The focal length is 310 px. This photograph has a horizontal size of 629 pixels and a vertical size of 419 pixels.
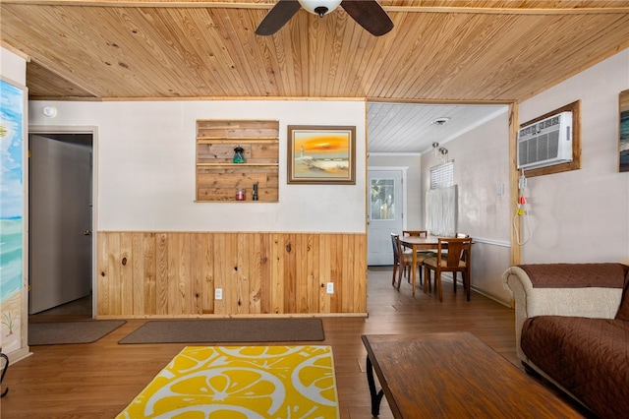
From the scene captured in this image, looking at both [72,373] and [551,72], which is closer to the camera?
[72,373]

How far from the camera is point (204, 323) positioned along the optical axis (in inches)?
129

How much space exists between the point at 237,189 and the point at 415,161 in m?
4.58

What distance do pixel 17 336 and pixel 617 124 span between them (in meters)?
5.10

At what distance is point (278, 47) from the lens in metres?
2.44

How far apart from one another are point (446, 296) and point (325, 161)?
102 inches

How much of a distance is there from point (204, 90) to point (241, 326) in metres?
2.56

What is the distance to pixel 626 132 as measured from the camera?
7.59 ft

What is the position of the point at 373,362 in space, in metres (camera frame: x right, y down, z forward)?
(0.30, 0.76, 1.53)

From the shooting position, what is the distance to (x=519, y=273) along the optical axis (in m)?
2.25

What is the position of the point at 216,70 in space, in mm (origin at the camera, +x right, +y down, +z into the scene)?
(-908, -1292, 2840)

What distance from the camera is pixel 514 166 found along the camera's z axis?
361 centimetres

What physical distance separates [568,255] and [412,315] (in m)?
1.62

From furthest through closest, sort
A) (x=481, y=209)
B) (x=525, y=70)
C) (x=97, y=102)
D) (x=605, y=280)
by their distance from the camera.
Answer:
(x=481, y=209)
(x=97, y=102)
(x=525, y=70)
(x=605, y=280)

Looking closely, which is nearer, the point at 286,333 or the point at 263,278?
the point at 286,333

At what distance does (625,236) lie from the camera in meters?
2.35

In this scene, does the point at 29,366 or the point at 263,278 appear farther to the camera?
the point at 263,278

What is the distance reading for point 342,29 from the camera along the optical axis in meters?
2.18

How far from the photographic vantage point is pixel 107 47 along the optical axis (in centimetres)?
244

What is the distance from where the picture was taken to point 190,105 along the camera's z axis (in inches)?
140

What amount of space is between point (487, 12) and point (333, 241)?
2432 mm

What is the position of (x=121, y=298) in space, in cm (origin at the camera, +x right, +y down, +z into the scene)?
(-220, 101, 348)

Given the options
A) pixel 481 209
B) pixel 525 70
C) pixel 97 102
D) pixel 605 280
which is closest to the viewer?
pixel 605 280
